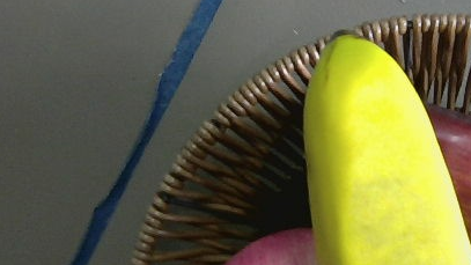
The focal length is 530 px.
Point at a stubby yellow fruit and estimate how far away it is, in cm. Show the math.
Location: (395, 254)
Edges: (310, 207), (450, 181)
Size in pixels = sqrt((450 - 310)**2 + (207 - 181)**2) = 142 px
Physical size ~ 3.7 cm
Depth = focal length * physical size / size in pixels = 530 * 3.7 / 142 = 13.8 cm
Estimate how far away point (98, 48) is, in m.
0.254
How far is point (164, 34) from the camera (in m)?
0.252
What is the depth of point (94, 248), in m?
0.244
